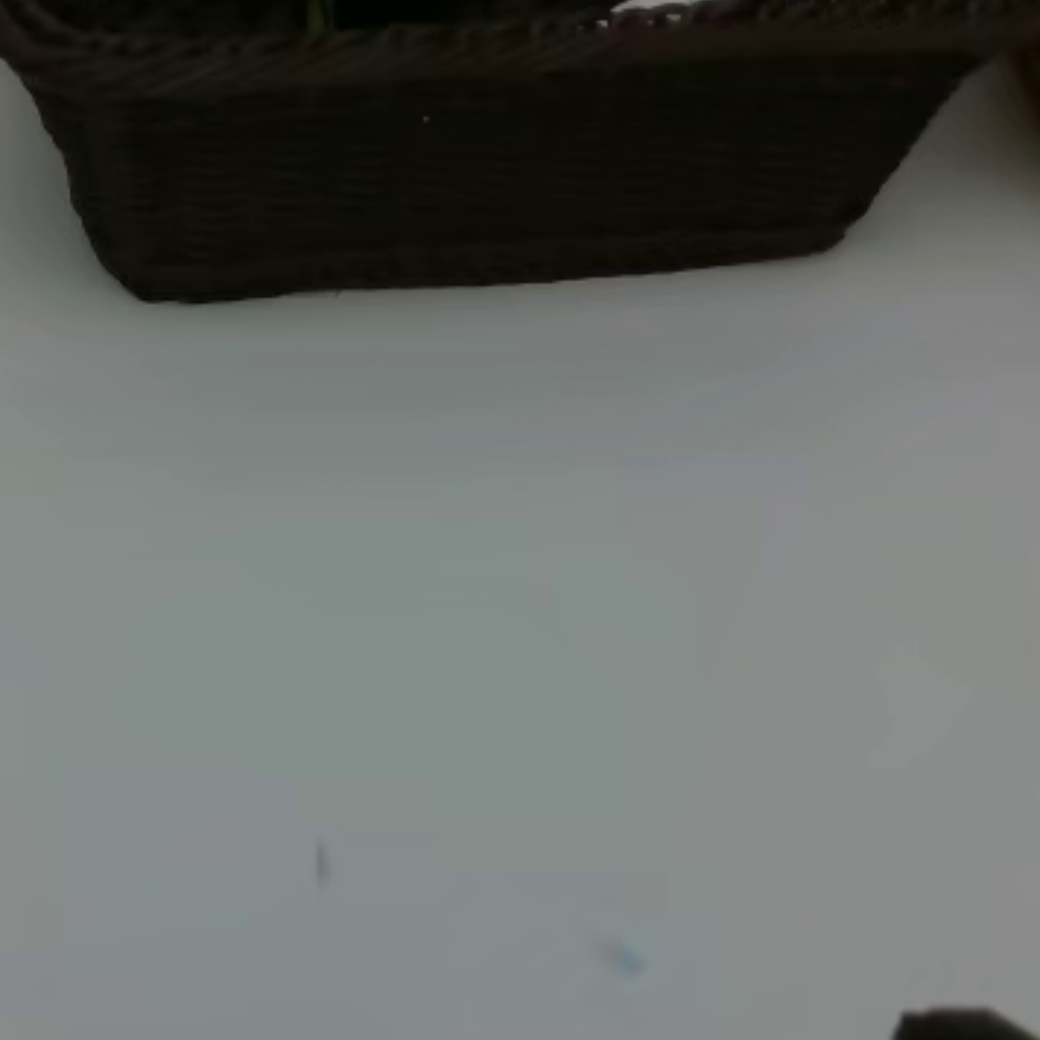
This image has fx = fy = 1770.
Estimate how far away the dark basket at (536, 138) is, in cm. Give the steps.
Actual size ≈ 24.8 cm
Opposite edges: (45, 118), (930, 118)
Size in the image = 930 - 45 = 885 px
Depth = focal length * actual size / size in the image = 1770 * 24.8 / 885 = 49.6 cm
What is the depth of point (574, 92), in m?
0.472
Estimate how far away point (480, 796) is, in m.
0.445
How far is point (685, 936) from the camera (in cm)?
42.5
